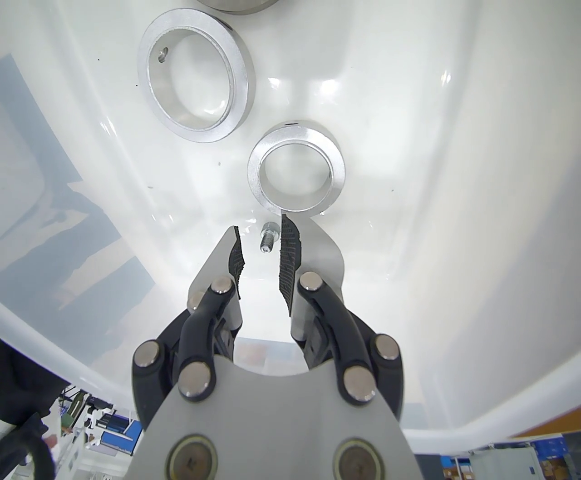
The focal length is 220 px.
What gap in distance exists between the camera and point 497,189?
111 millimetres

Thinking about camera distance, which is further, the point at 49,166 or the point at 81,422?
the point at 81,422

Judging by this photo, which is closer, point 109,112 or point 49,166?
point 109,112

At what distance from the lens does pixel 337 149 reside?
0.104m

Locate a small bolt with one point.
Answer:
[267, 237]

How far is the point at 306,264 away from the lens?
96 mm

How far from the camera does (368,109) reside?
0.323 ft

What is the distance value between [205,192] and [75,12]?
0.103 meters

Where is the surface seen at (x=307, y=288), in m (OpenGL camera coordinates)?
(0.010, -0.022, -0.083)

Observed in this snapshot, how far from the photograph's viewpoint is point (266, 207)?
0.416 feet

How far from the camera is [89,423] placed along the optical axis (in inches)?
160.94

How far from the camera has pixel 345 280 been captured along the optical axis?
0.172m

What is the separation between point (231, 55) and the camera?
0.082 m

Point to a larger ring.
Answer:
(196, 81)

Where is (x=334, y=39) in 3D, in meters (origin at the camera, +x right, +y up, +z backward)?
(0.023, 0.077, -0.085)

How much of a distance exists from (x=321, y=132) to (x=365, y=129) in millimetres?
21

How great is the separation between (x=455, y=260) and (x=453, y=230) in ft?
0.093

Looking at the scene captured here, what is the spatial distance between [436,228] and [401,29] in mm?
105

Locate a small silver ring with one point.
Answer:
(297,165)

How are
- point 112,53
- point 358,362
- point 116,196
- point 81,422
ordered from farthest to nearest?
point 81,422 > point 116,196 > point 112,53 > point 358,362
